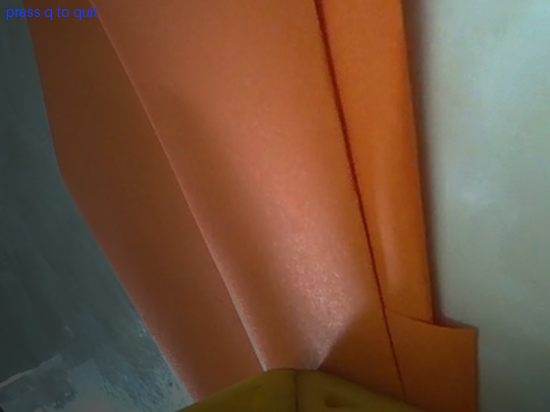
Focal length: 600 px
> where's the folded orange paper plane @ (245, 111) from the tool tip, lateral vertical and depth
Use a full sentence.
Reaching the folded orange paper plane @ (245, 111) means the fingers travel 0.006 m to the left, 0.047 m up and 0.004 m forward.
